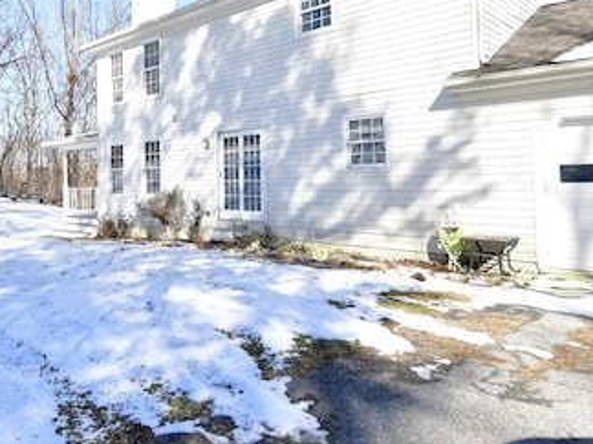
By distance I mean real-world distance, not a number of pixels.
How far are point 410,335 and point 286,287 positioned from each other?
5.95 feet

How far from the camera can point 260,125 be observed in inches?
440

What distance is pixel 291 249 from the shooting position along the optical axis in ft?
34.8

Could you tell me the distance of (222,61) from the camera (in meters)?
11.7

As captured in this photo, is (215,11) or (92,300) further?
(215,11)

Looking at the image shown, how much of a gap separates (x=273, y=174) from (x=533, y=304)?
5.71m

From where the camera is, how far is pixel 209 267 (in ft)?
25.9

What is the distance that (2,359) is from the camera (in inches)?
169

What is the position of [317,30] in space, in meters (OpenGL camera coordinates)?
(0.40, 3.93, -10.26)

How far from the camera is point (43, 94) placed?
27.1 meters

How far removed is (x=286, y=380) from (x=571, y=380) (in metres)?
2.17

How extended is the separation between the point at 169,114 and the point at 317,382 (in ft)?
32.7

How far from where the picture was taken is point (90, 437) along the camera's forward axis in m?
3.27

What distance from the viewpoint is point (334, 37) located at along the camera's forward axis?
1007 cm

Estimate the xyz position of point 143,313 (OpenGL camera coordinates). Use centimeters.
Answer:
(-168, -98, -549)

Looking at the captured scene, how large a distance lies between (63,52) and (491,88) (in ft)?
70.6

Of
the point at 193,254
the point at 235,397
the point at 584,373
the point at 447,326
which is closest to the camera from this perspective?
the point at 235,397

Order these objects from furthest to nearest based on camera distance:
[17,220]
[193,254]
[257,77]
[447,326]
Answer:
[17,220] > [257,77] > [193,254] > [447,326]

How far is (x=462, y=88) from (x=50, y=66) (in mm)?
22700

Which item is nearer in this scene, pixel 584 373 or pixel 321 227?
pixel 584 373

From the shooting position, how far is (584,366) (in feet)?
16.1

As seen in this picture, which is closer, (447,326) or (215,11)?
(447,326)

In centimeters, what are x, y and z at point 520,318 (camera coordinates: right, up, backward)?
(230, -98, -619)
